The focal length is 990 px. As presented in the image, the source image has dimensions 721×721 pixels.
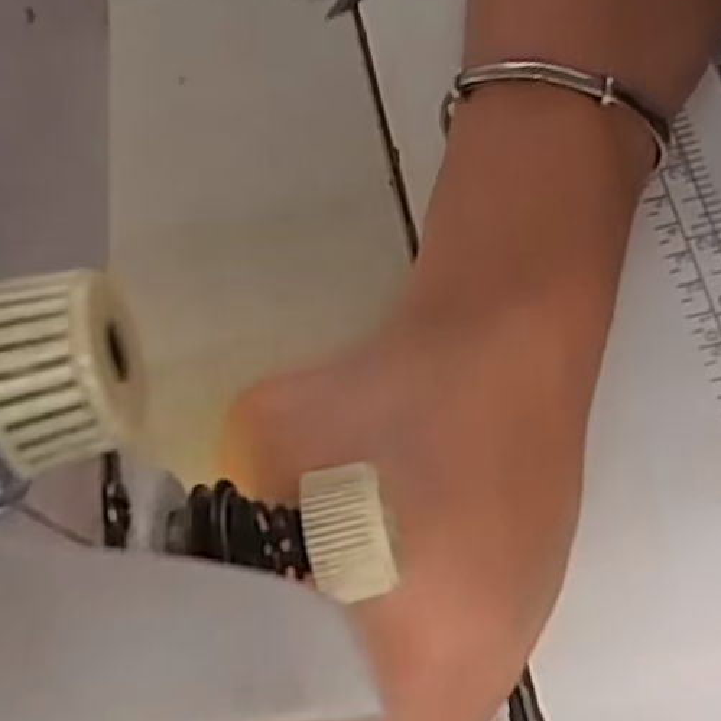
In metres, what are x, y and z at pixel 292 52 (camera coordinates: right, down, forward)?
(-0.024, -0.108, 0.336)

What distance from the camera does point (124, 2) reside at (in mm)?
341

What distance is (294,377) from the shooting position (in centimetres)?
22.7

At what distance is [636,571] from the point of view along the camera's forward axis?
26.8 centimetres

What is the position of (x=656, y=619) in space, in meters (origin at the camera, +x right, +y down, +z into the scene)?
(0.077, 0.065, 0.264)

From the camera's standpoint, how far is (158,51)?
33.8 cm

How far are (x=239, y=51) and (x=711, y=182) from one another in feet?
0.555

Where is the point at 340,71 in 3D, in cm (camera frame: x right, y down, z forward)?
(-0.7, -9.9, 32.8)

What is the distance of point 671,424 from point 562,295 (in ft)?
0.199

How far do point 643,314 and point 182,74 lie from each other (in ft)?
0.574

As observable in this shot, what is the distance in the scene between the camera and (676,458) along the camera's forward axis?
0.902 ft

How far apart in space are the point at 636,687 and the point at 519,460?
0.265ft

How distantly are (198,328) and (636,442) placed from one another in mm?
134

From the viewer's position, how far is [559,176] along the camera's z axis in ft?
0.813

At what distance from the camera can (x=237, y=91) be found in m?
0.335

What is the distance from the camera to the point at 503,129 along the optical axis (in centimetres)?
25.3

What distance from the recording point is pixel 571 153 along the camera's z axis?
248mm

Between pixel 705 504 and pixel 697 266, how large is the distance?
70mm
